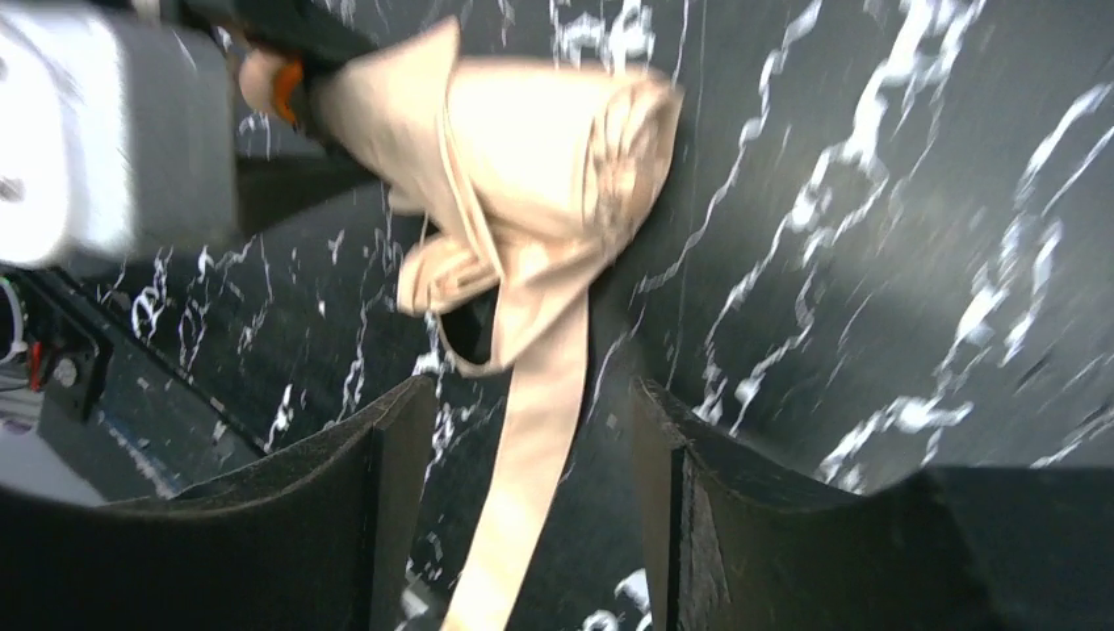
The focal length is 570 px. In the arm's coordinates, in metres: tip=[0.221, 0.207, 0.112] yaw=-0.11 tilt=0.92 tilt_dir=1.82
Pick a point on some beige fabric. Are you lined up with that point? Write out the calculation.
Beige fabric: at (516, 147)
Where the gripper would land if lowered straight down: (634, 357)
Gap right in the picture ≈ -0.019 m
Gap up in the picture ≈ 0.071 m
Picture right, in the arm's axes = (cos(yaw), sin(yaw)) = (cos(-0.11), sin(-0.11)) = (0.994, -0.110)
Picture up, in the arm's axes = (-sin(yaw), cos(yaw)) = (0.110, 0.994)
Move = gap right × picture right + gap up × picture up = -0.019 × (0.994, -0.110) + 0.071 × (0.110, 0.994) = (-0.011, 0.073) m
New position = tip + move = (0.221, 0.207) + (-0.011, 0.073) = (0.210, 0.280) m
Distance to move = √((-0.011)² + 0.073²) = 0.074 m
Lined up (within 0.02 m)? 0.074 ≥ 0.02, so no
